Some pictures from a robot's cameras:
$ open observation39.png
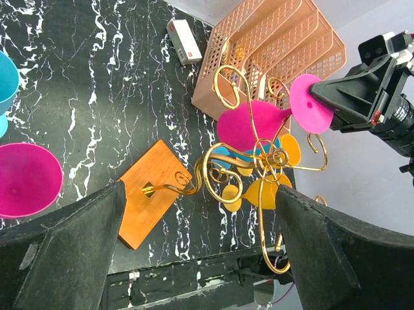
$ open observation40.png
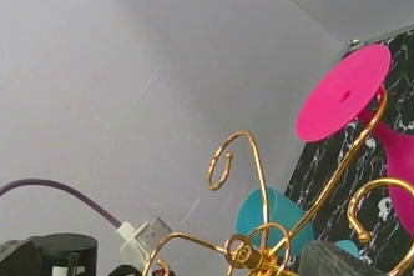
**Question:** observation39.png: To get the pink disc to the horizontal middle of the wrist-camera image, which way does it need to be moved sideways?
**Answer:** left

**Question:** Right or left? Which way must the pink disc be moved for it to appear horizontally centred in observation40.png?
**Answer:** left

